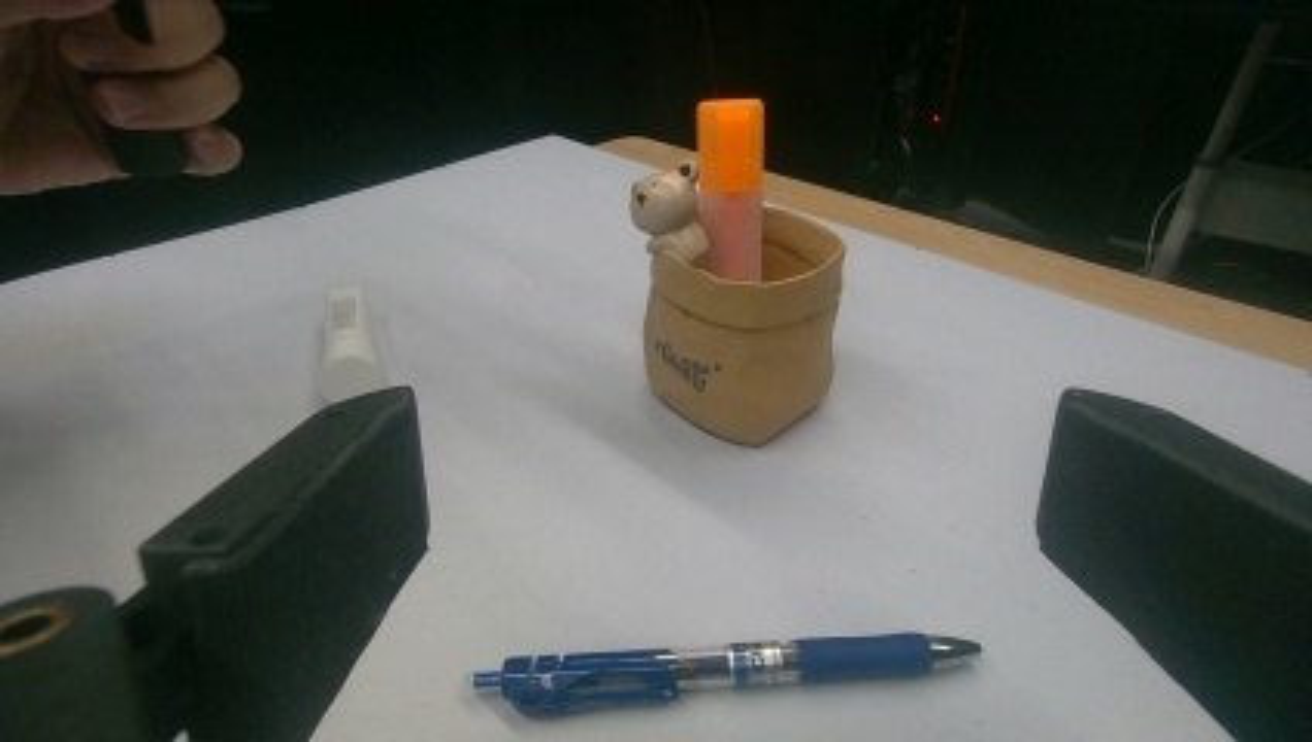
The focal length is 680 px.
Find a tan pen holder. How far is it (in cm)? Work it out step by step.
Pixel: (734, 335)
Edge pixels: (648, 317), (830, 332)
Apparent size = √((830 - 648)² + (332 - 317)²) = 183 px
Actual size ≈ 7.4 cm
Depth = focal length · actual size / apparent size = 680 · 7.4 / 183 = 27.5 cm
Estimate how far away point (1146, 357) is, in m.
0.325
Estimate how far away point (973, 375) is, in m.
0.318
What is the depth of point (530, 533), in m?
0.247
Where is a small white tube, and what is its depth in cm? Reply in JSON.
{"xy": [357, 363], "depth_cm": 30.8}
